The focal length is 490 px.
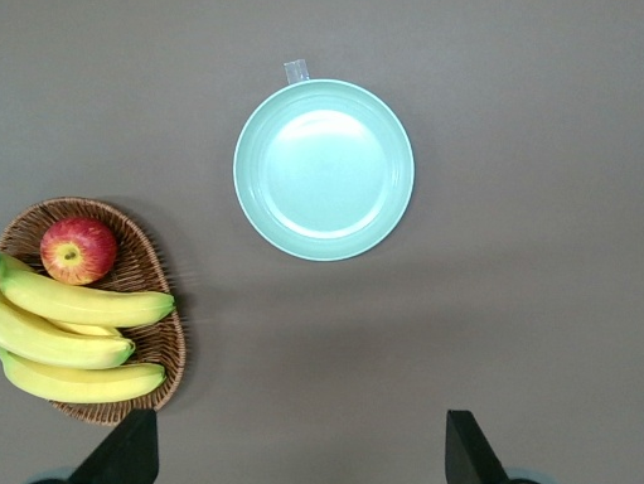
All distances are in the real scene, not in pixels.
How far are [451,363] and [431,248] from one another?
0.467ft

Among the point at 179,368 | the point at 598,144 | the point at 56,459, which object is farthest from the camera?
the point at 56,459

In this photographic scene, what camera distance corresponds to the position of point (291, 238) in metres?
0.558

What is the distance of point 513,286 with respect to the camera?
56.2 cm

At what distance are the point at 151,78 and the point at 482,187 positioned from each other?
0.395 metres

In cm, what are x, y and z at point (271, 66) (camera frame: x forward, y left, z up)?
(54.4, 5.6, 19.7)

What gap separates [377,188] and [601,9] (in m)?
0.305

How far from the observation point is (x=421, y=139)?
0.544 meters

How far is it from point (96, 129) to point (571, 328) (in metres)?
0.603

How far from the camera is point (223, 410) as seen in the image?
0.617m

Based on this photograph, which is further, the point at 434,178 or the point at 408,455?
the point at 408,455

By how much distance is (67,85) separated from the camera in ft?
1.858

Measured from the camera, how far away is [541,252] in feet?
1.816

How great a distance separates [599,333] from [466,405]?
0.581 ft

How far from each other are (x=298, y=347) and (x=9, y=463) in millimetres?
422

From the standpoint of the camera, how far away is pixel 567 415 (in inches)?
22.92

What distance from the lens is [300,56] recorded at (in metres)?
0.540

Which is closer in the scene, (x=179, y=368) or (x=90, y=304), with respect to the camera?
(x=90, y=304)

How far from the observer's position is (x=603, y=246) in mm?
547

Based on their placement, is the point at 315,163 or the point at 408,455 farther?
the point at 408,455

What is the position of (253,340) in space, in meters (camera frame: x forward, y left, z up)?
(0.598, 0.082, -0.120)

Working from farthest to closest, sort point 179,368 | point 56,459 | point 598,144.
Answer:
point 56,459 → point 179,368 → point 598,144

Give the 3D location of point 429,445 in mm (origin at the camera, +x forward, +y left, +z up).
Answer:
(602, -133, -252)
